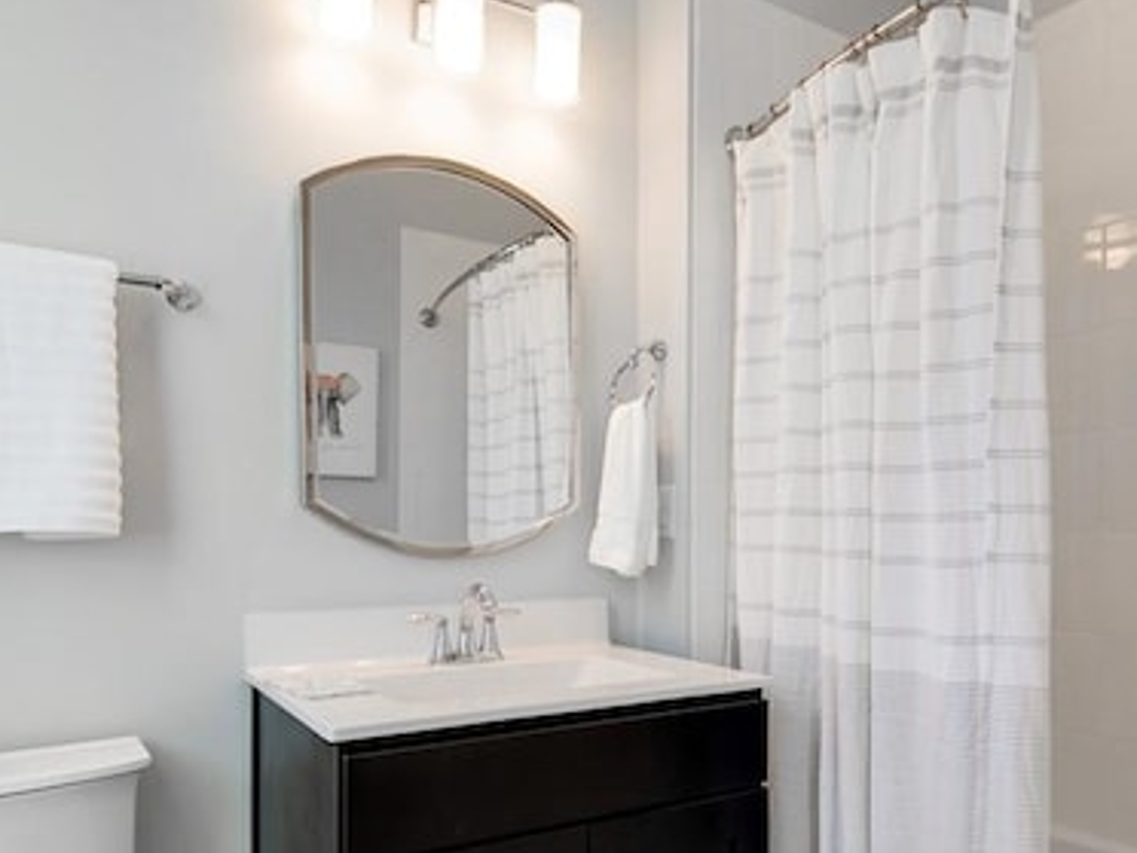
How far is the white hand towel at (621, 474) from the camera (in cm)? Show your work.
Edges: (624, 401), (622, 577)
Real span ~ 38.6 cm
Span in pixels = sqrt((624 - 622)**2 + (577 - 401)**2) = 176 px
Focal length ~ 890 px
Distance from the camera = focal length * real span / span in pixels = 890 * 38.6 / 176 = 195.2 cm
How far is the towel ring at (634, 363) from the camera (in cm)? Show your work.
Edges: (665, 341), (606, 402)
Real span ~ 20.0 cm
Span in pixels = sqrt((665 - 606)**2 + (402 - 341)**2) = 85 px
Distance from the camera = focal length * real span / span in pixels = 890 * 20.0 / 85 = 209.4 cm
